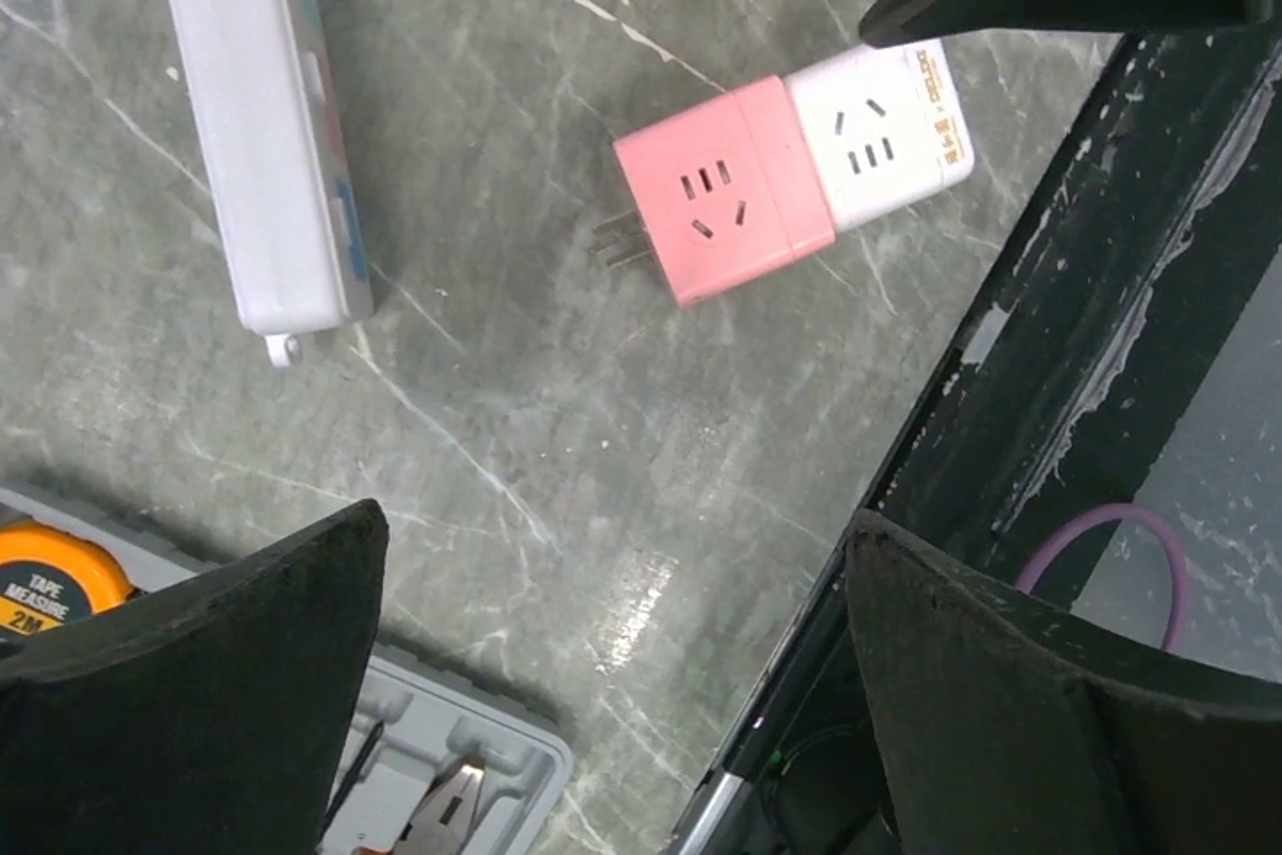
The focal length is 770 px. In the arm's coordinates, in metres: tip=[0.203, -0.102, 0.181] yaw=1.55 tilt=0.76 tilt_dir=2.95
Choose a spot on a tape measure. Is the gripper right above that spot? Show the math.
Tape measure: at (34, 579)
Where the gripper would land: (565, 415)
Error right in the picture: about -0.190 m
Error up in the picture: about -0.054 m
Picture right, in the arm's axes = (cos(yaw), sin(yaw)) = (cos(1.55), sin(1.55)) = (0.021, 1.000)
Picture up, in the arm's axes = (-sin(yaw), cos(yaw)) = (-1.000, 0.021)
Move = error right * picture right + error up * picture up = -0.190 * (0.021, 1.000) + (-0.054) * (-1.000, 0.021) = (0.050, -0.191) m
Target = tip + move = (0.203, -0.102) + (0.050, -0.191) = (0.253, -0.293) m
Length of the move = sqrt(0.050^2 + (-0.191)^2) = 0.197 m
Lined up (within 0.02 m)? 0.197 >= 0.02, so no
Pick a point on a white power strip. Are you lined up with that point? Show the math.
White power strip: at (248, 40)
Where the gripper would land: (565, 415)
Error right in the picture: about -0.091 m
Error up in the picture: about 0.114 m
Picture right, in the arm's axes = (cos(yaw), sin(yaw)) = (cos(1.55), sin(1.55)) = (0.021, 1.000)
Picture up, in the arm's axes = (-sin(yaw), cos(yaw)) = (-1.000, 0.021)
Move = error right * picture right + error up * picture up = -0.091 * (0.021, 1.000) + 0.114 * (-1.000, 0.021) = (-0.116, -0.089) m
Target = tip + move = (0.203, -0.102) + (-0.116, -0.089) = (0.087, -0.191) m
Length of the move = sqrt((-0.116)^2 + (-0.089)^2) = 0.146 m
Lined up (within 0.02 m)? 0.146 >= 0.02, so no
